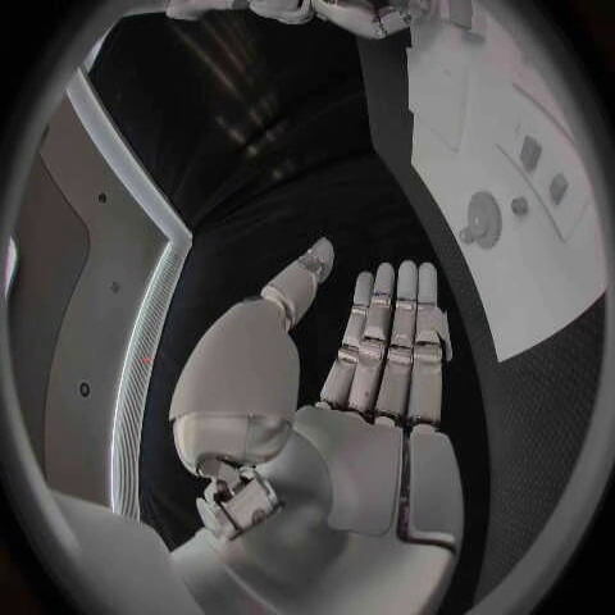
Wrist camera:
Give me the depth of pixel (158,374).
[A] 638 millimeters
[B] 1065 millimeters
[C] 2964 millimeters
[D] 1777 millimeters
B
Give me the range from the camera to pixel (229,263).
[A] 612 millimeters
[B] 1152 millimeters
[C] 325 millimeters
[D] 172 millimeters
B
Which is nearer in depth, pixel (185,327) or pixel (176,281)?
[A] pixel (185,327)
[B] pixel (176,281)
A
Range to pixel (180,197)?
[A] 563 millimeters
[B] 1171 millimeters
B
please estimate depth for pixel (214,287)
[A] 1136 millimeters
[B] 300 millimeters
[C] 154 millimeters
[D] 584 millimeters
A
